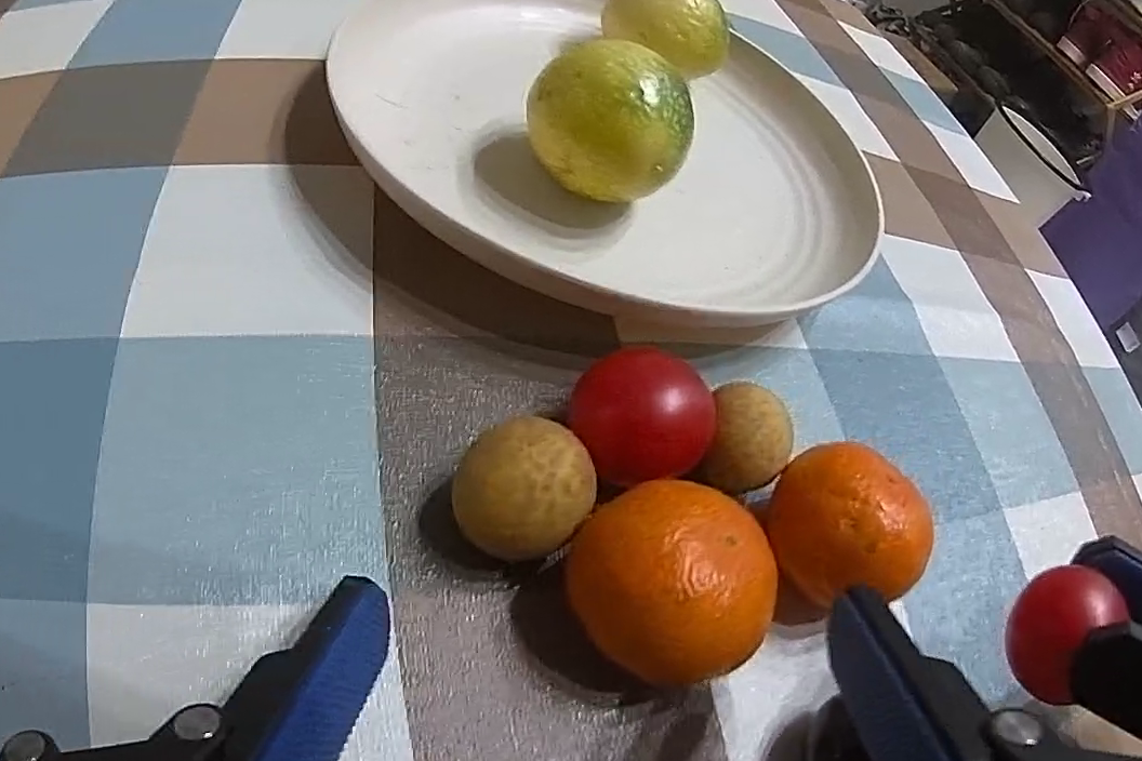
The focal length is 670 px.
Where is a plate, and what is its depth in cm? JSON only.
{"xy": [766, 222], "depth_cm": 22.8}
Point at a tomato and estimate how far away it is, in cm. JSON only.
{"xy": [1060, 608], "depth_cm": 10.2}
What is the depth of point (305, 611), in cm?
11.7
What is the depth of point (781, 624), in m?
0.151
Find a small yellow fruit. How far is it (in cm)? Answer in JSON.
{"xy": [526, 480], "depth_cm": 12.1}
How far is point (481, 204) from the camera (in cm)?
18.3
